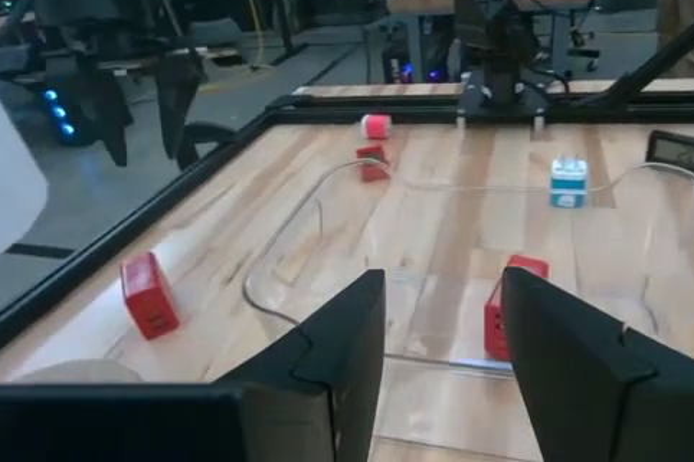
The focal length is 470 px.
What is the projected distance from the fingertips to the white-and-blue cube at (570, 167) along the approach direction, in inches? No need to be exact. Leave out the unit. 14
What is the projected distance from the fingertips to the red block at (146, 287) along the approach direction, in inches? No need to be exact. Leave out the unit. 9
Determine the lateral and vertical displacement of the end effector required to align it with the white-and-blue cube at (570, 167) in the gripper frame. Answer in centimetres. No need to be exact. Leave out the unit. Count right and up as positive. [15, -7]
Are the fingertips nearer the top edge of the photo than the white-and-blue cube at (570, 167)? no
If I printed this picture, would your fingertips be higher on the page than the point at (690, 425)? yes
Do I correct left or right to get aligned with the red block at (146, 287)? left
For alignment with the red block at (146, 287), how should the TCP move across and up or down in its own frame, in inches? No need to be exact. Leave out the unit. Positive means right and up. [-8, -5]
